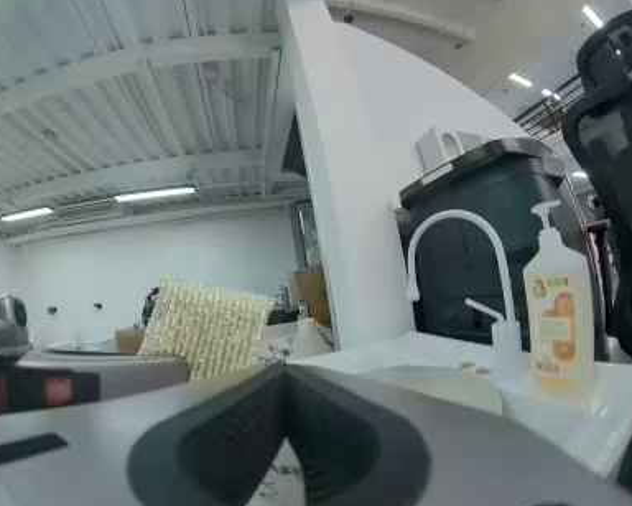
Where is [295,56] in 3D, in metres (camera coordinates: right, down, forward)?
(-0.085, -0.965, 1.024)

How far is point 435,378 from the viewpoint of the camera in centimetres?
53.1

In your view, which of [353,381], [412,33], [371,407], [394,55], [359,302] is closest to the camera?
[371,407]

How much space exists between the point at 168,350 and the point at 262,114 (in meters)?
2.671

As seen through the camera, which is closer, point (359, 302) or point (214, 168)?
point (359, 302)

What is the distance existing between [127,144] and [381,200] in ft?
9.515

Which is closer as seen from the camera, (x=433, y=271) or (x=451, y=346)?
(x=451, y=346)

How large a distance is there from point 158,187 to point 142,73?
201.2 centimetres

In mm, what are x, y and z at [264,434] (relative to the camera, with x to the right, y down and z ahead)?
(-20, 75, 88)

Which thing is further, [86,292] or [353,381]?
[86,292]

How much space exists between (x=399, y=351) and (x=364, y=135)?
82.3 cm

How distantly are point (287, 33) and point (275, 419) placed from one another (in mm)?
1622

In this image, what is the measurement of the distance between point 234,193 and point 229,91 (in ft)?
6.336

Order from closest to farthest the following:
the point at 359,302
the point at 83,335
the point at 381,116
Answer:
the point at 359,302, the point at 381,116, the point at 83,335

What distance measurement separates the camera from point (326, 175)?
3.037 feet

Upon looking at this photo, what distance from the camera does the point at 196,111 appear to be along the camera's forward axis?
203.7 centimetres

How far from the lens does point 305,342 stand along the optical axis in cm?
109.9

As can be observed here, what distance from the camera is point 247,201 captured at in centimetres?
378.3

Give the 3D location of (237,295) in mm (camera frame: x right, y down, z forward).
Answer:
(-59, 33, 182)

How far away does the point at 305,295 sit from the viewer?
1.914m

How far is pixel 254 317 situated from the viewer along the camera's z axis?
0.592 ft

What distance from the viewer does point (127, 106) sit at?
171.7 cm

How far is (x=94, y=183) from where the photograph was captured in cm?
246.6
